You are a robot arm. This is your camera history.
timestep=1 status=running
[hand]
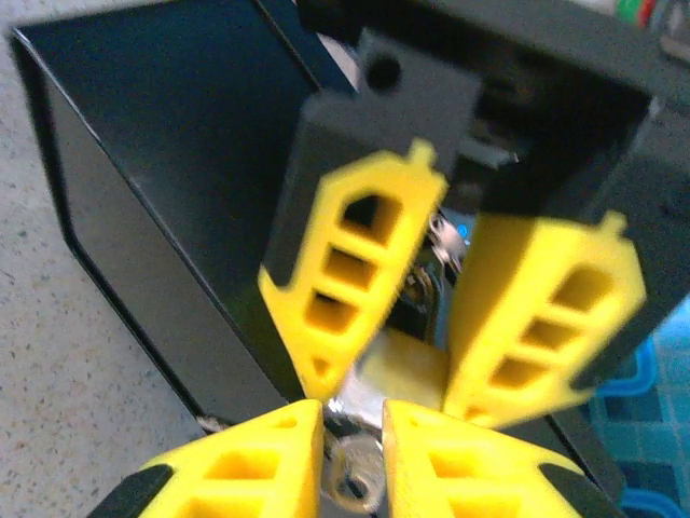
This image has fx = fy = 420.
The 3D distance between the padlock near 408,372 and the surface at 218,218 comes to 0.066 metres.
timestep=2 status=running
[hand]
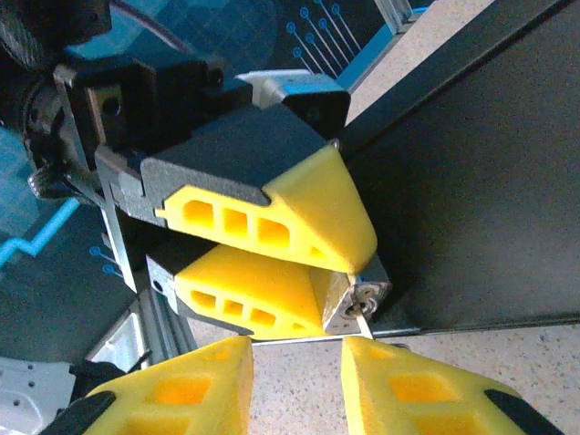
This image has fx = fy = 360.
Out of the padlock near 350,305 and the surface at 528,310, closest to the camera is the surface at 528,310.
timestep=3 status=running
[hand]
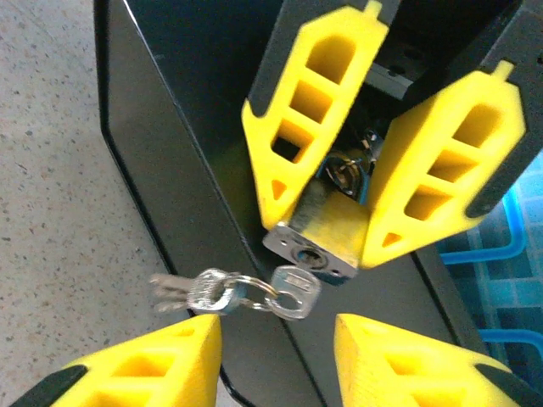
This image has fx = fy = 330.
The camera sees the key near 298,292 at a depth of 0.105 metres.
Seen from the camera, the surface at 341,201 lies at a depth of 0.107 metres.
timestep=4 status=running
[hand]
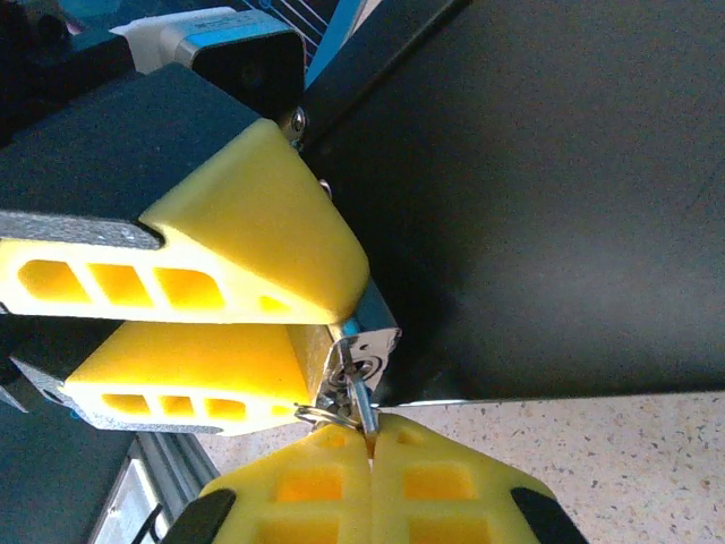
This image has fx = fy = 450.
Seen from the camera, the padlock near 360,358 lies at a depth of 0.089 metres.
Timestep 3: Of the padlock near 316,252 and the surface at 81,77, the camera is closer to the padlock near 316,252.
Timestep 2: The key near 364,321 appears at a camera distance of 0.116 metres.
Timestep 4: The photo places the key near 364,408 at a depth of 0.086 metres.
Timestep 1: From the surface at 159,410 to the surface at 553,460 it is 0.284 metres.
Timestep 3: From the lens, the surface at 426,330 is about 0.147 metres away.
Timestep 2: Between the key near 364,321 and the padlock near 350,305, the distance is 0.008 metres.
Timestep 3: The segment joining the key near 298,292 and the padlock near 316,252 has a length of 0.015 metres.
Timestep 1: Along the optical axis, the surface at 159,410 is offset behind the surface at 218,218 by 0.168 metres.
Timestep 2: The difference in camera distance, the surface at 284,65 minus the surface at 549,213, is 0.588 metres.
